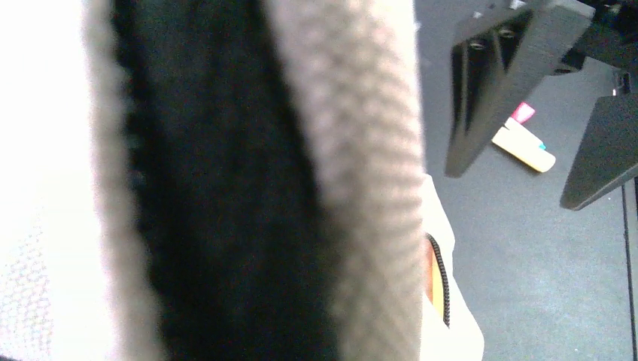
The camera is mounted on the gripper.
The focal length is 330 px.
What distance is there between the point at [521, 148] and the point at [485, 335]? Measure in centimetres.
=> Roughly 22.7 cm
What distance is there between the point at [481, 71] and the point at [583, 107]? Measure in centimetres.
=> Roughly 37.3 cm
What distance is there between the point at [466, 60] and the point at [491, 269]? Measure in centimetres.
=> Roughly 27.3 cm
